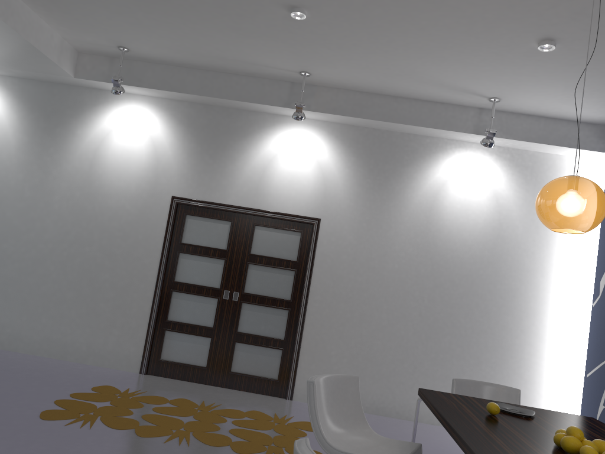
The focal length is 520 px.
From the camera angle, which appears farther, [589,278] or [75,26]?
[589,278]

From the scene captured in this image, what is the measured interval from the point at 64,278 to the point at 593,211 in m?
5.49

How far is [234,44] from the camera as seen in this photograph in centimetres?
511

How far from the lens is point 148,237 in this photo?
20.0ft

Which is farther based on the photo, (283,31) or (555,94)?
(555,94)

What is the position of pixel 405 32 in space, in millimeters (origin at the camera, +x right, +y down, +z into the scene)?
(849, -1613, 4340)

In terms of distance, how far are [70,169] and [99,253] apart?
42.4 inches

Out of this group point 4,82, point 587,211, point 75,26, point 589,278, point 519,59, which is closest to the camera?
point 587,211

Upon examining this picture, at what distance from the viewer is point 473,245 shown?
591 centimetres

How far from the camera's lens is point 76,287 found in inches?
239

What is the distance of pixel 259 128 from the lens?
616 centimetres

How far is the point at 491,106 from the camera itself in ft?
18.6

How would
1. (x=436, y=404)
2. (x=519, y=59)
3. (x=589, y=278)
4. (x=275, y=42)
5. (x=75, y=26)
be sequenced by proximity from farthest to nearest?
1. (x=589, y=278)
2. (x=75, y=26)
3. (x=275, y=42)
4. (x=519, y=59)
5. (x=436, y=404)

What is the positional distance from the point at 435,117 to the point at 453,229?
1.26m

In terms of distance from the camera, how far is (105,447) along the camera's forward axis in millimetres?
3638

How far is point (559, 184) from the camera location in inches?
111

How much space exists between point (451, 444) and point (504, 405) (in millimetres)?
2152

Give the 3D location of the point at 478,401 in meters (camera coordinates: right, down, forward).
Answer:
(1.11, 1.10, 3.30)

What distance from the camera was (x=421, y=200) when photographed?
5988mm

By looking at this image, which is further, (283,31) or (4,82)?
(4,82)

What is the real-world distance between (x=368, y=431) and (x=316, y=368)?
8.63ft

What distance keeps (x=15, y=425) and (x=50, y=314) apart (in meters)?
2.46

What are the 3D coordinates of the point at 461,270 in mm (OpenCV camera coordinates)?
(1784, 488, 5892)
